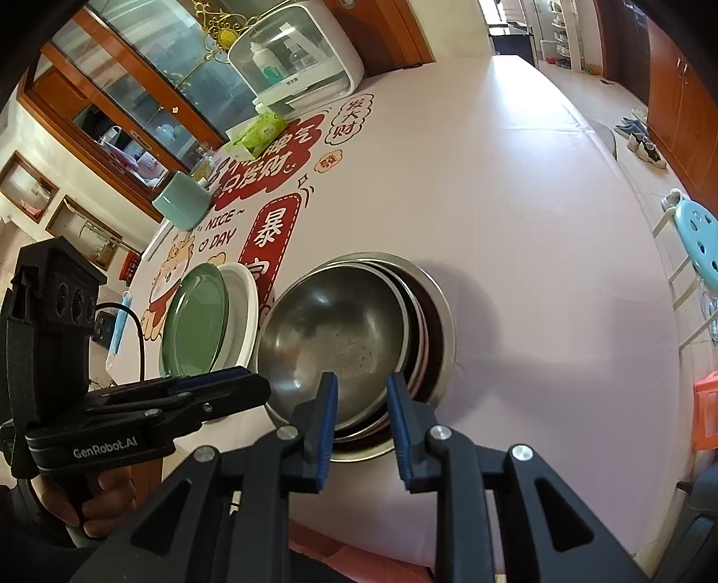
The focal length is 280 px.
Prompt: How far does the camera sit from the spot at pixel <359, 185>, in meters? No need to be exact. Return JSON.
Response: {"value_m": 0.33}

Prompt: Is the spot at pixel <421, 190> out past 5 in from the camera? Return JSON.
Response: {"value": true}

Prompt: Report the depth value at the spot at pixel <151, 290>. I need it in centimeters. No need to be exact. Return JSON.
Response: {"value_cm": 53}

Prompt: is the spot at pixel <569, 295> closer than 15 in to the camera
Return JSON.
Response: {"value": true}

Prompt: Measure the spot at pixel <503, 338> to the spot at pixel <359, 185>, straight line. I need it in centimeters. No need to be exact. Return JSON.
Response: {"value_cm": 25}

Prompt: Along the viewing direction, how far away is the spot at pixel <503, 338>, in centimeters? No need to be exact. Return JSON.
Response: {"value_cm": 19}

